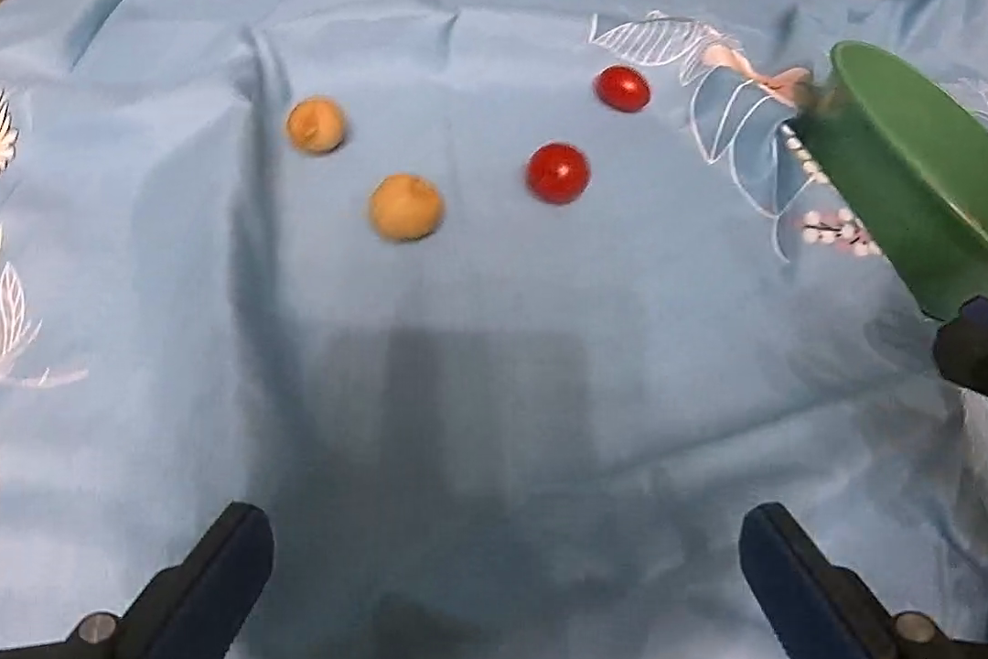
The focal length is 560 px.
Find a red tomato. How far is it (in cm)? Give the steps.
Location: (559, 173)
Edge pixels: (530, 159), (585, 187)
Size in pixels = √((585 − 530)² + (187 − 159)²) = 62 px
Actual size ≈ 2.7 cm
Distance = focal length × actual size / size in pixels = 560 × 2.7 / 62 = 24.4 cm
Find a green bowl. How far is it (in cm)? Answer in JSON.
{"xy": [946, 202], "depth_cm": 19.9}
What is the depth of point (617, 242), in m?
0.238
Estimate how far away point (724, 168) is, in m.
0.285
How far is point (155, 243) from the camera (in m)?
0.182
